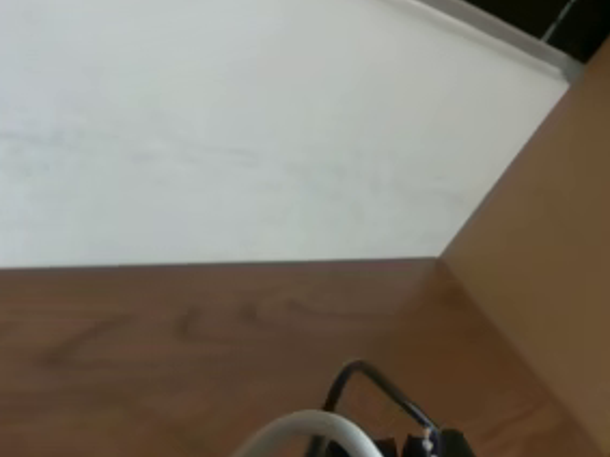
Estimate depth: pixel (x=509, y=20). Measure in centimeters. Roughly 93.9cm.
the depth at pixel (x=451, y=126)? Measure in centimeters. Roughly 90.5cm from the viewpoint.
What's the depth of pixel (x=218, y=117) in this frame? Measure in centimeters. It's roughly 67.3cm from the lens.
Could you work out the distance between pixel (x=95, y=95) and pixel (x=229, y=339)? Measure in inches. Roughly 11.3in in a straight line.
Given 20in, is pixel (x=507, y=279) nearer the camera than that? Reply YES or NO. NO
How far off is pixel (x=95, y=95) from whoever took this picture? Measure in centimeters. Its depth is about 58.4cm.
